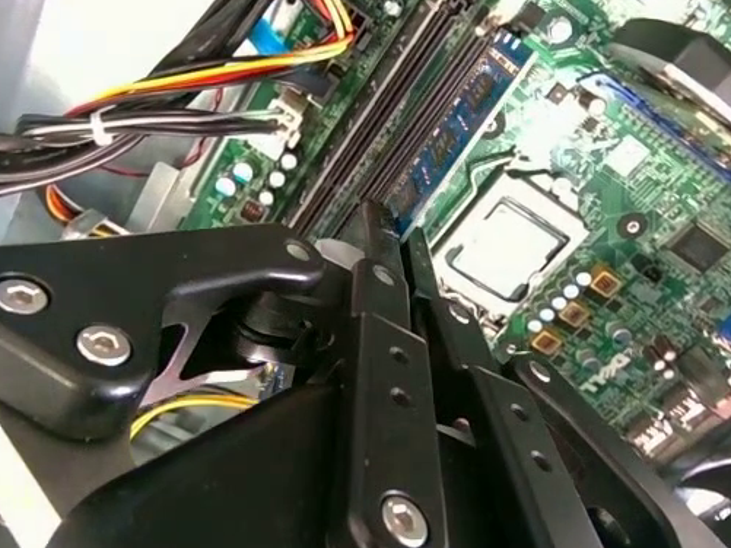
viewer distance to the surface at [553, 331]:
26.2 centimetres.
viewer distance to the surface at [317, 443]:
8.0 centimetres.
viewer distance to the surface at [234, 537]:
6.2 centimetres.
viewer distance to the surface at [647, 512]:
9.7 centimetres.
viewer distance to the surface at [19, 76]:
23.0 centimetres.
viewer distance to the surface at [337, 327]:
11.3 centimetres.
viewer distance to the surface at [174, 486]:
6.4 centimetres.
